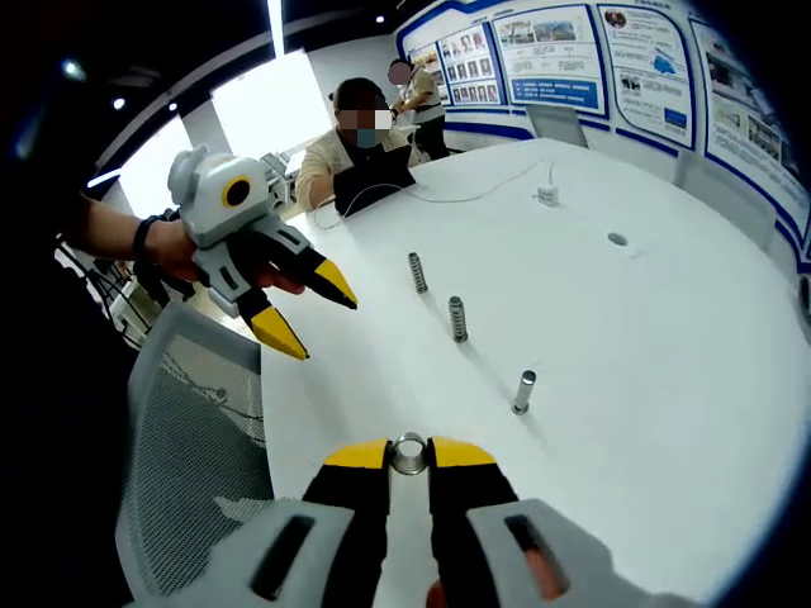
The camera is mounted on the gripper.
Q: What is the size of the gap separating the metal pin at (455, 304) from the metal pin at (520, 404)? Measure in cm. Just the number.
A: 9.2
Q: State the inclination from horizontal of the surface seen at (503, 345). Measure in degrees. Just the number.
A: 0
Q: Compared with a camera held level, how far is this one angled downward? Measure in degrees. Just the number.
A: 42
